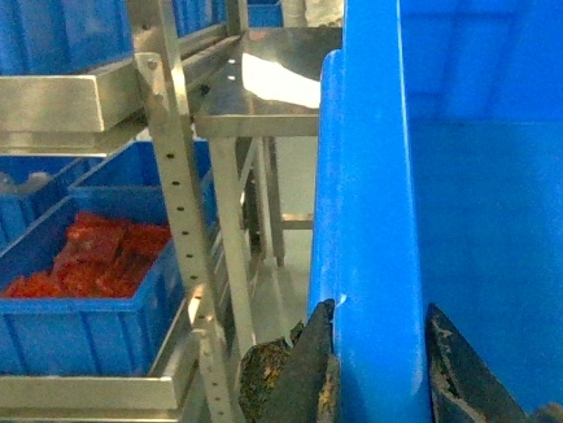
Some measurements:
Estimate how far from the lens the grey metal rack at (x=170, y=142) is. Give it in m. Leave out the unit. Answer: 0.823
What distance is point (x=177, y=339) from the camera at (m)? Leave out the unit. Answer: 1.065
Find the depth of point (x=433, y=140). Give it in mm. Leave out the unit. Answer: 295
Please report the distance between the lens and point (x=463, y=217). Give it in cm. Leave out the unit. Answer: 26.9
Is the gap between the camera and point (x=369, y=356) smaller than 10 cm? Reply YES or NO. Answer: YES
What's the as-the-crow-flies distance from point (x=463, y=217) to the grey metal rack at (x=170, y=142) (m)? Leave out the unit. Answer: 0.624
